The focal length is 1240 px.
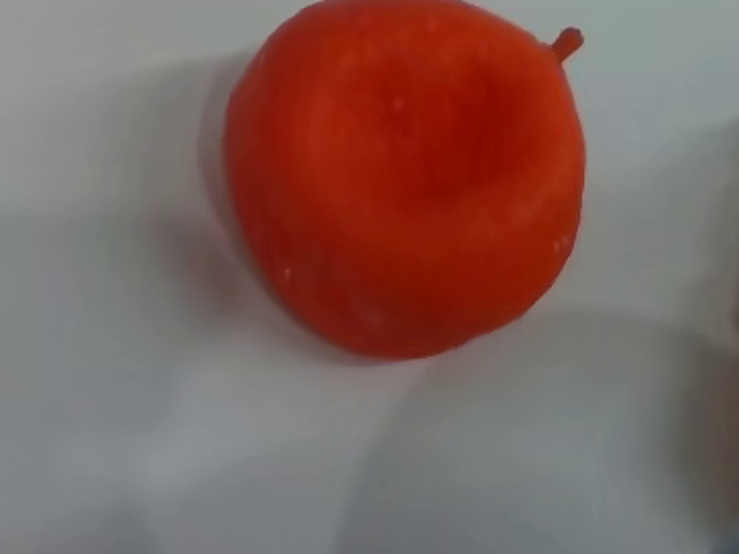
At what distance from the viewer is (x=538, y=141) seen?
26.4 cm

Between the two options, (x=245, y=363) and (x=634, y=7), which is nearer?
(x=245, y=363)

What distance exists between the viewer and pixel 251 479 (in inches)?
10.70

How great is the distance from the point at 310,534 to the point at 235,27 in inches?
5.18

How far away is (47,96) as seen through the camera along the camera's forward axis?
29.3 cm

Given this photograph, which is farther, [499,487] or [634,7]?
[634,7]

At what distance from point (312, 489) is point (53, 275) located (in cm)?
7.5

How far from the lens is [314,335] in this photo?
0.290m

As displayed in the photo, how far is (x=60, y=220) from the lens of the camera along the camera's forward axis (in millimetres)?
282

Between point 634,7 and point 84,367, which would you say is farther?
point 634,7

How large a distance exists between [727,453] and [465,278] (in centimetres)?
10.0

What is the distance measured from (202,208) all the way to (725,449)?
0.141 m

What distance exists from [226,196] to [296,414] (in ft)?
0.184

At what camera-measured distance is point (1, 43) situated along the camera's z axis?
0.295m

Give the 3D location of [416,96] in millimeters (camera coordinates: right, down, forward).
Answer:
(10, -39, 264)

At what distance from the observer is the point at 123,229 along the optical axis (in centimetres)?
28.6

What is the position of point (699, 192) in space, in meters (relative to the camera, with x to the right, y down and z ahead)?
(0.090, -0.023, 0.344)

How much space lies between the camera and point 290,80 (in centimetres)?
25.9

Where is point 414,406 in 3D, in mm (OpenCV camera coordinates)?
(10, 30, 291)

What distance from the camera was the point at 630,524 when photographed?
0.972 feet

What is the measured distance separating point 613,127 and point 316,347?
0.368 feet
